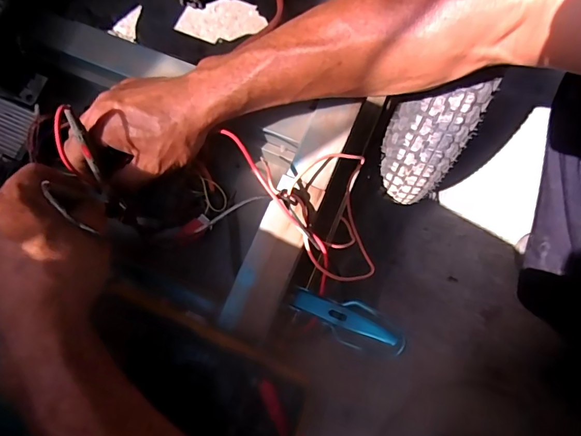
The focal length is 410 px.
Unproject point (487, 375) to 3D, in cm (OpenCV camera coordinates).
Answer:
(27.7, 22.2, 57.5)

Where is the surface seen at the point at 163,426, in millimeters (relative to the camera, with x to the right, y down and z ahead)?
(-70, 114, 224)

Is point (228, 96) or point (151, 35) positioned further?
point (151, 35)

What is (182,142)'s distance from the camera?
1.122 feet

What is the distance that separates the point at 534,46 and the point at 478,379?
471 mm

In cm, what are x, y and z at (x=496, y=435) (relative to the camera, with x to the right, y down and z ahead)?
(27.8, 29.4, 55.1)

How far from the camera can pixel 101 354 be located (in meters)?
0.234

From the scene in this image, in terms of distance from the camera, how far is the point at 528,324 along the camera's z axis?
583 mm

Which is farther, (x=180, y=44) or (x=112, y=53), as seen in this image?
(x=180, y=44)

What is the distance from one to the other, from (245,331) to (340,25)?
0.838ft

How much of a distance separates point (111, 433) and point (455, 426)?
0.517 meters

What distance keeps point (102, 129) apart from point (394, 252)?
481 millimetres

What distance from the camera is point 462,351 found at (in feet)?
1.941

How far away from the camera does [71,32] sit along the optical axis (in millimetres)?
440

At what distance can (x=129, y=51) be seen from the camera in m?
0.437

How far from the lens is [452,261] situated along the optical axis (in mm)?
650

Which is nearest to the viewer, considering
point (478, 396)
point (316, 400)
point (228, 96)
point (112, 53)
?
point (228, 96)

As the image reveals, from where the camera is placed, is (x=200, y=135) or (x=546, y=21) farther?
(x=200, y=135)

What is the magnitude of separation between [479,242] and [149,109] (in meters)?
0.543

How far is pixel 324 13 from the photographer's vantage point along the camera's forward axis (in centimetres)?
30.8

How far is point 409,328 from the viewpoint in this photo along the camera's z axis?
616 millimetres

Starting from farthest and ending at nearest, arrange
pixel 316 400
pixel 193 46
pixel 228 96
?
pixel 193 46, pixel 316 400, pixel 228 96

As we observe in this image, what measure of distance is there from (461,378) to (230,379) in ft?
1.356
